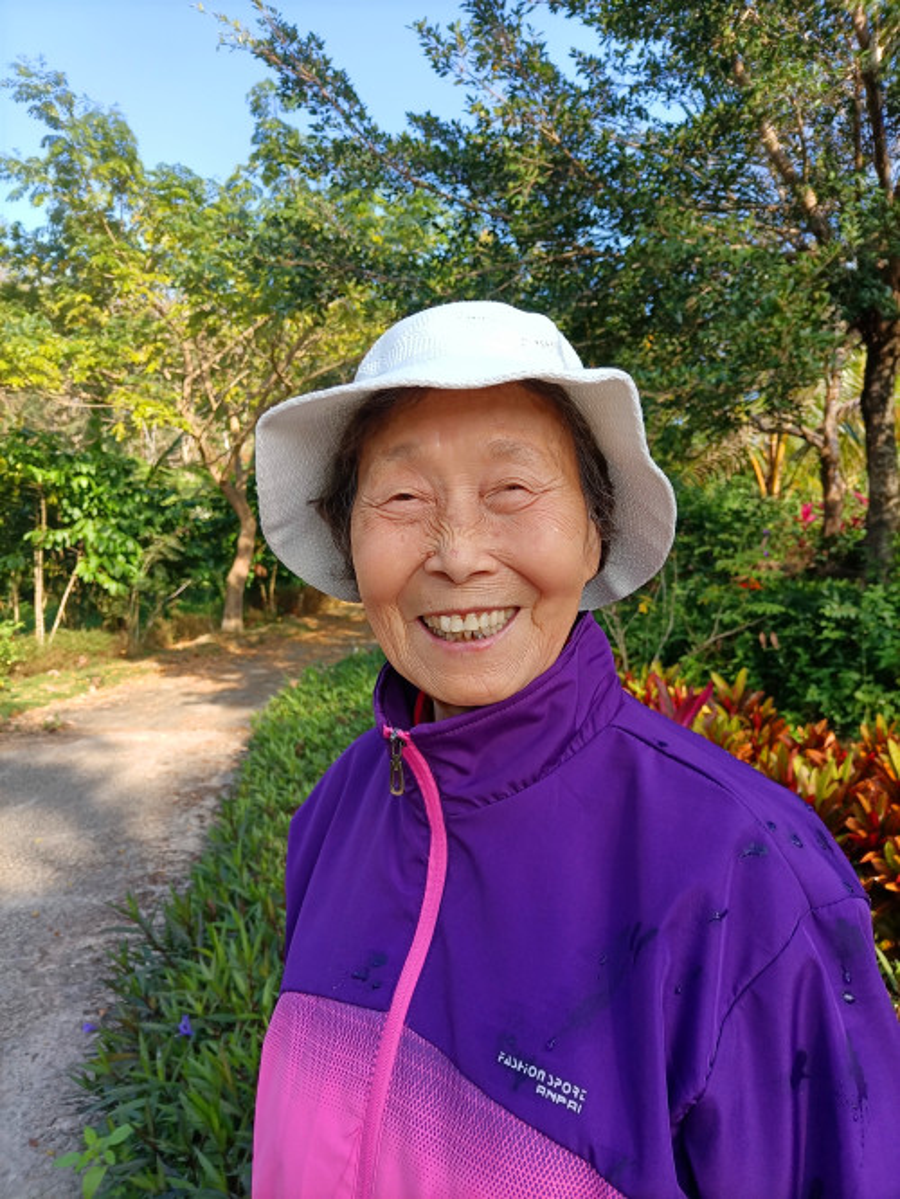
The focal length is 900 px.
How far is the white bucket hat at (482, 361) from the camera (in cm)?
61.0
